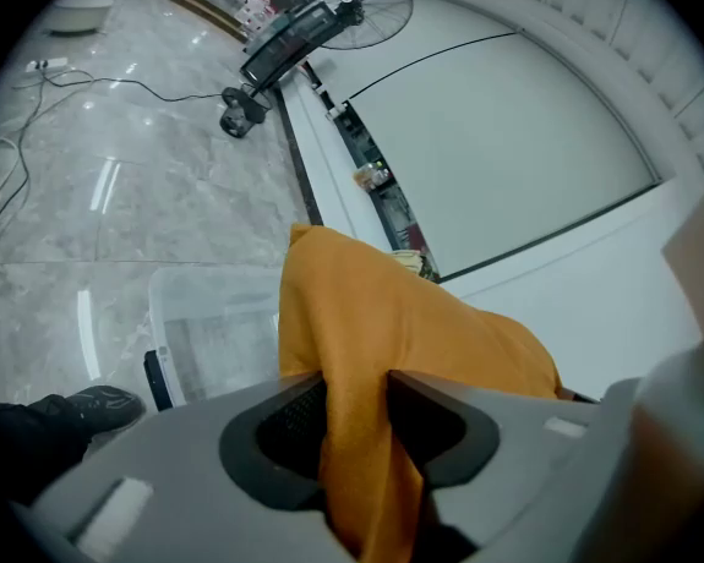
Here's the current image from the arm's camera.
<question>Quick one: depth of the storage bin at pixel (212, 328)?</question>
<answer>507mm.</answer>
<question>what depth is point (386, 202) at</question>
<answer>1315mm.</answer>
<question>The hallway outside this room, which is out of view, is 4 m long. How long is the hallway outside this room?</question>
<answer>The hallway outside this room is 4 m long.</answer>
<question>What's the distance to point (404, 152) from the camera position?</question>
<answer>1057mm.</answer>
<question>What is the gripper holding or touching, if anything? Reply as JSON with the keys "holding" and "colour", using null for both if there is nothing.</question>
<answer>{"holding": "fabric", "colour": "orange"}</answer>
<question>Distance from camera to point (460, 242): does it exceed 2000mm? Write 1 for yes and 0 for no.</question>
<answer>0</answer>
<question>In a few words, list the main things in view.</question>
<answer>Gripper, orange fabric, clear plastic bin, fan, cables, shoe, tiled floor</answer>
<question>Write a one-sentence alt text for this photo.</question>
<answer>A gripper holds a piece of orange fabric above a shiny grey tiled floor, with a clear plastic bin and a fan nearby.</answer>
